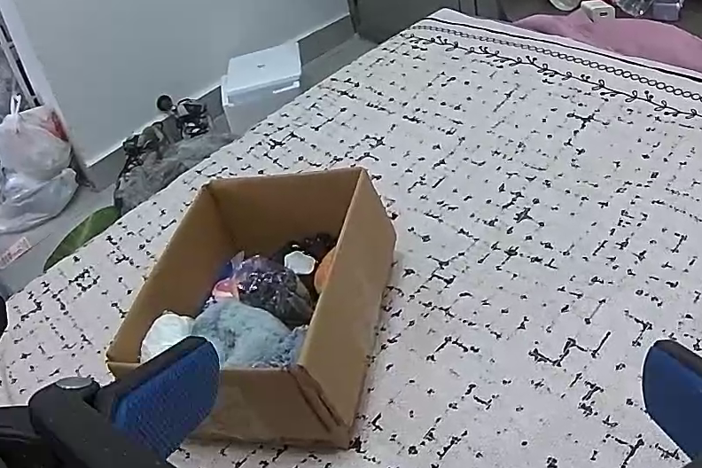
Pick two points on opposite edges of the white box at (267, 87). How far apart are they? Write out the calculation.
Physical span: about 19.6 cm
Edges: (222, 100), (300, 78)
Span in the image = sqrt((300 - 222)^2 + (100 - 78)^2) = 81 px
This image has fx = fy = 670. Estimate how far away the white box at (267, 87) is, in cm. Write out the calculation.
Distance from the camera = focal length * physical span / span in the image = 670 * 19.6 / 81 = 162.1 cm
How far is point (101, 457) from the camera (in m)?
0.067
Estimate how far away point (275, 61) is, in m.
1.637
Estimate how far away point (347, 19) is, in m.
1.963
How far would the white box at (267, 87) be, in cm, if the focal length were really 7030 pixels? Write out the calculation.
Distance from the camera = focal length * physical span / span in the image = 7030 * 19.6 / 81 = 1701.1 cm
